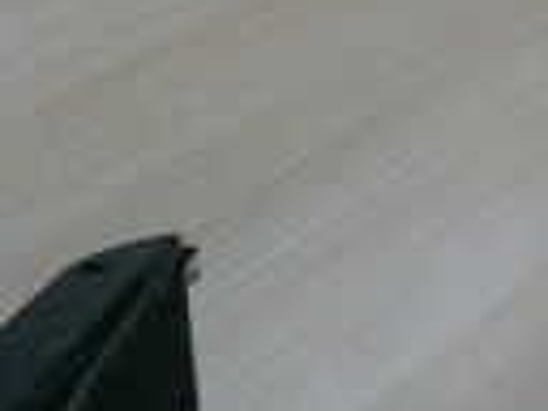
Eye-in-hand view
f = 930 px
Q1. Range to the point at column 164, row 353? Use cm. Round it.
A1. The camera is 9 cm from the point at column 164, row 353.

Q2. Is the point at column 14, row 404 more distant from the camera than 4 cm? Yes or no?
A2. Yes.

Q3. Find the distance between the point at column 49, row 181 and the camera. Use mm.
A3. It's 159 mm away.

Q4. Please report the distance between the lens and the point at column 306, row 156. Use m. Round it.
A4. The point at column 306, row 156 sits about 0.16 m away.

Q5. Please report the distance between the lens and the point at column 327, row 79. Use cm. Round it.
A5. Roughly 17 cm.

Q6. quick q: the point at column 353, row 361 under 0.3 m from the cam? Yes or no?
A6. Yes.

